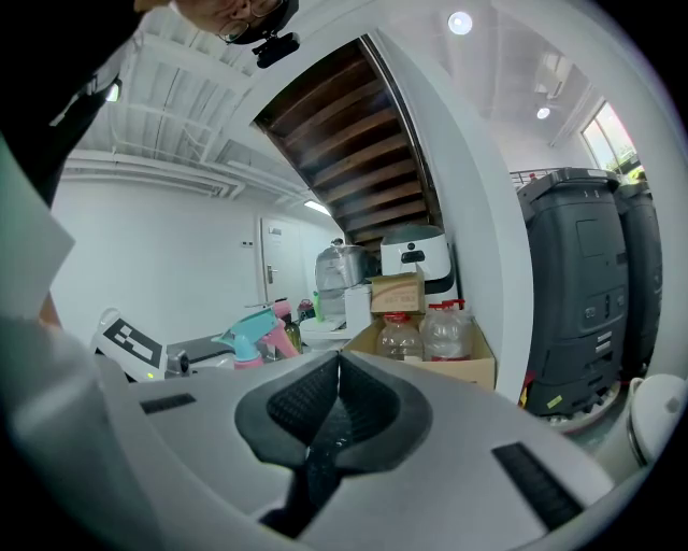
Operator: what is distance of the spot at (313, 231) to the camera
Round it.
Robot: 3.6 metres.
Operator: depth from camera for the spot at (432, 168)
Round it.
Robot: 1.5 metres.
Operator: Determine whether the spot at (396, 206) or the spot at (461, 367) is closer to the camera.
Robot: The spot at (461, 367).
